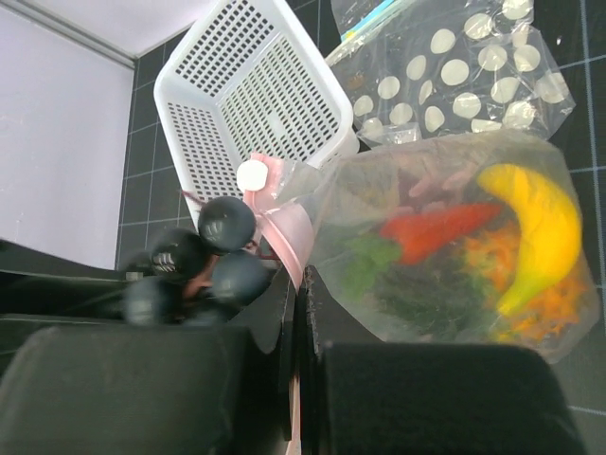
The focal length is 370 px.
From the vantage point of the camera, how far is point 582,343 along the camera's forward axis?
33.3 cm

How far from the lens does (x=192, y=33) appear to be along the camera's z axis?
1.924ft

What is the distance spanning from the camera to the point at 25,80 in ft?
2.465

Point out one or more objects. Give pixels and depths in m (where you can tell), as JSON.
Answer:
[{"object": "pepper", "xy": [436, 228]}, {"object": "zipper", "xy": [289, 232], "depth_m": 0.138}, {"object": "banana", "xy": [540, 228]}, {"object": "pineapple", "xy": [488, 270]}]

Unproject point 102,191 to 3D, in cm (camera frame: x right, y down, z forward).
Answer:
(-47.6, -8.5, 86.9)

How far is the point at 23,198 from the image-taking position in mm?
740

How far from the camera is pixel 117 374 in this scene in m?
0.032

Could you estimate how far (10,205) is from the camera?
0.724 meters

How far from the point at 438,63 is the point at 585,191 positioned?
210 millimetres

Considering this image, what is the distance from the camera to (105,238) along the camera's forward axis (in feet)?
2.850

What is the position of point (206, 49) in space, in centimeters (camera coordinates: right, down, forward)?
(-16.3, -29.6, 61.5)

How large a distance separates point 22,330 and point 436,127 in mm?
412

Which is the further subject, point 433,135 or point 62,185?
point 62,185

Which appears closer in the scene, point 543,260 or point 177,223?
point 543,260

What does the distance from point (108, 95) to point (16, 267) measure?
89.3 cm

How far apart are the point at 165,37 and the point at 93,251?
518mm

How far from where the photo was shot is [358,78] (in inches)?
19.84

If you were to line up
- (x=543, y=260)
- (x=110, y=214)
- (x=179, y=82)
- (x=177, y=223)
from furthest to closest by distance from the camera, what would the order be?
1. (x=110, y=214)
2. (x=177, y=223)
3. (x=179, y=82)
4. (x=543, y=260)
